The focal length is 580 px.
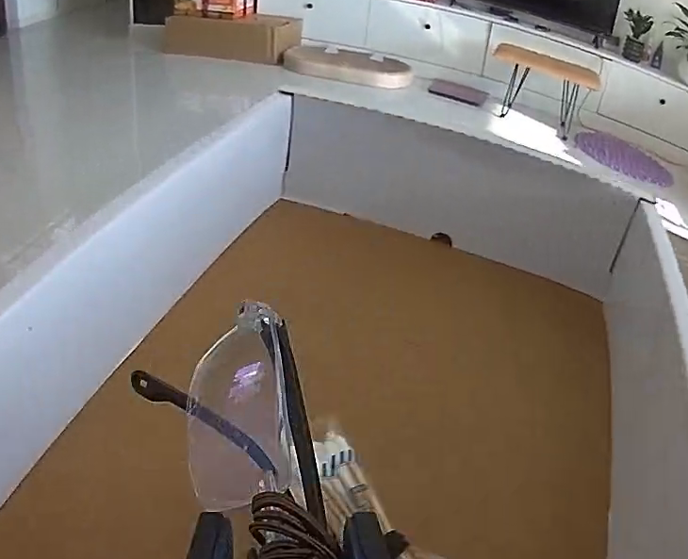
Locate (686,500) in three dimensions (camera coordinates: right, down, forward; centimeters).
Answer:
(14.5, 8.3, 19.8)

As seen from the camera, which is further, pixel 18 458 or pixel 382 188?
pixel 382 188

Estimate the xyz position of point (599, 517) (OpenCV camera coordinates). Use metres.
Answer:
(0.146, 0.125, 0.281)

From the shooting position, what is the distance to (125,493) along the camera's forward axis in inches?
9.89

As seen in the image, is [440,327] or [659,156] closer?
[440,327]

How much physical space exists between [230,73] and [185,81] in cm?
22.3

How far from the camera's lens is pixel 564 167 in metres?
0.40

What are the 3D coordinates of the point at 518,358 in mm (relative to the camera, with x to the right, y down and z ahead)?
(118, 50, 376)

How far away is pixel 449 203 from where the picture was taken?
448 mm

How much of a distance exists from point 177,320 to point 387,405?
0.464ft

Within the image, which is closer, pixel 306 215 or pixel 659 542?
pixel 659 542

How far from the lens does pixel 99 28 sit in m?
3.35

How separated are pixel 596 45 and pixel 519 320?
9.042 ft

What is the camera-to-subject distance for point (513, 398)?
0.34 meters

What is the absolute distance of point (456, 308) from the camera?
1.340 feet

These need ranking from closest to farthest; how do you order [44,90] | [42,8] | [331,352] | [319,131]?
[331,352] → [319,131] → [44,90] → [42,8]

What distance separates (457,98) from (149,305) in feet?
8.19

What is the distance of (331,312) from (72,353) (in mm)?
171

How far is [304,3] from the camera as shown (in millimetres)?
2787

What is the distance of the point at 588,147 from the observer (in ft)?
7.85

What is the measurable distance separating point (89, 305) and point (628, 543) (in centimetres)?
30.1

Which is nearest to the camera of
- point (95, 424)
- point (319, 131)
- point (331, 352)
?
point (95, 424)

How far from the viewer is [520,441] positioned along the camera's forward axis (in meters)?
0.32
